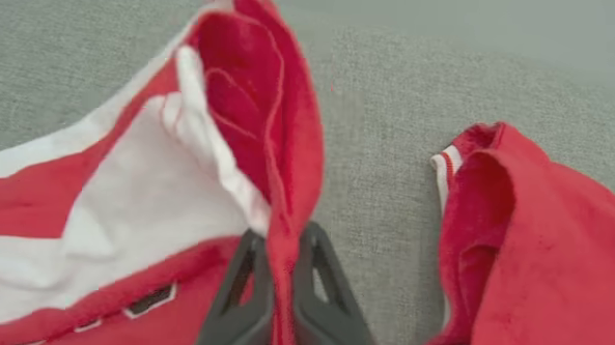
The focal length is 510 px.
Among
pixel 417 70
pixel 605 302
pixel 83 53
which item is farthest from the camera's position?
pixel 417 70

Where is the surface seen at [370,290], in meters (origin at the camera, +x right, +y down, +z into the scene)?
(0.026, 0.048, 0.207)

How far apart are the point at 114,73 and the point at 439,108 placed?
0.541 ft

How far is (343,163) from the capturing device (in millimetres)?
240

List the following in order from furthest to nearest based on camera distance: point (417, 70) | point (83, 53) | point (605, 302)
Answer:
point (417, 70) > point (83, 53) > point (605, 302)

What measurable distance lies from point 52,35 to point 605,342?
27.2 centimetres

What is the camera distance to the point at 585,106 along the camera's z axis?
1.036 ft

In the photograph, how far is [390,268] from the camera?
21.5 cm

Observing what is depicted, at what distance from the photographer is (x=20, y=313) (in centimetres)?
13.7

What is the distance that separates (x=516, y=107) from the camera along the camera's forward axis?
296 millimetres

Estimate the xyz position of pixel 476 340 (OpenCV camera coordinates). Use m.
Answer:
(0.056, 0.056, 0.171)

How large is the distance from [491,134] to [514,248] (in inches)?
2.85

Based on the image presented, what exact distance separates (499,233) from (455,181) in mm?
34

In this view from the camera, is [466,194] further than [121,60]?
No

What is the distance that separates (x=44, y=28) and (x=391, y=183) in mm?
185

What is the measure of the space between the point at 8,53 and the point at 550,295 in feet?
0.825

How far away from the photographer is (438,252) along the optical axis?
0.225m

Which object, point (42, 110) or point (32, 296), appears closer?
point (32, 296)

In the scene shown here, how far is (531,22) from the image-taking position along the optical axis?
64.9cm

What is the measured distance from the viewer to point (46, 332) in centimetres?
13.5

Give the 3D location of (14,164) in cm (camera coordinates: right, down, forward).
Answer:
(-10.9, -0.3, 18.2)

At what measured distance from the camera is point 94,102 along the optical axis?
0.741 ft
